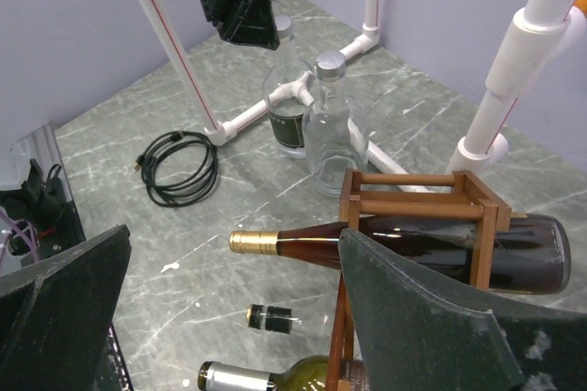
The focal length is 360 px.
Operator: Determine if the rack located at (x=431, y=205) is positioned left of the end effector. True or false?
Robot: false
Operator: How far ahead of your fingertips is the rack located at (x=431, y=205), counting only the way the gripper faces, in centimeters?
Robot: 10.2 cm
